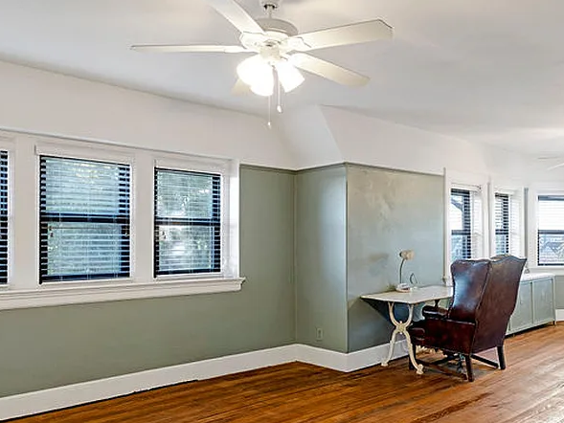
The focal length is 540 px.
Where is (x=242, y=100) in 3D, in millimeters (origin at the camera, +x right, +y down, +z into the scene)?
(-340, -1000, 5187)

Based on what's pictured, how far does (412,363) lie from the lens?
530cm

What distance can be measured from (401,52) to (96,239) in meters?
2.99

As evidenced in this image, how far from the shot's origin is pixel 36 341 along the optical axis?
435 centimetres

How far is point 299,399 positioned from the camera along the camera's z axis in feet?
14.6

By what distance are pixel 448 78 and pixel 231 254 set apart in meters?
2.73

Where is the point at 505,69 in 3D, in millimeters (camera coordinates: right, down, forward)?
(1718, -1076, 4109)

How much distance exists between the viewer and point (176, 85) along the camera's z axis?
4.73 meters

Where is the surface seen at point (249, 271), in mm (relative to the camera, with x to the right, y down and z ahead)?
(-326, 648, 5682)

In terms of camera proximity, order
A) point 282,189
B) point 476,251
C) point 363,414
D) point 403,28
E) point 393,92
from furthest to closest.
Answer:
point 476,251 > point 282,189 > point 393,92 > point 363,414 > point 403,28

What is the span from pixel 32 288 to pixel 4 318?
0.96 ft

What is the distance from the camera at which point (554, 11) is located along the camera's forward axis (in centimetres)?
308

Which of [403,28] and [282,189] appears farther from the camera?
[282,189]

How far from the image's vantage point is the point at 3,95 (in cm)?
426

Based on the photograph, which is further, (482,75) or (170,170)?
(170,170)

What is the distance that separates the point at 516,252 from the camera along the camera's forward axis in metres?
8.25

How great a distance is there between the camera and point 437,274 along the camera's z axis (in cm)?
656

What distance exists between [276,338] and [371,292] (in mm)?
1162

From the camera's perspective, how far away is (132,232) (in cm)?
504

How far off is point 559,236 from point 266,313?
552 cm

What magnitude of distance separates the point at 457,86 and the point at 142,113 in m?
2.73

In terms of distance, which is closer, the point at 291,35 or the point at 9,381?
the point at 291,35

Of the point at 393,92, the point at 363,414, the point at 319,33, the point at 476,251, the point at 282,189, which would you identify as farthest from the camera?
the point at 476,251
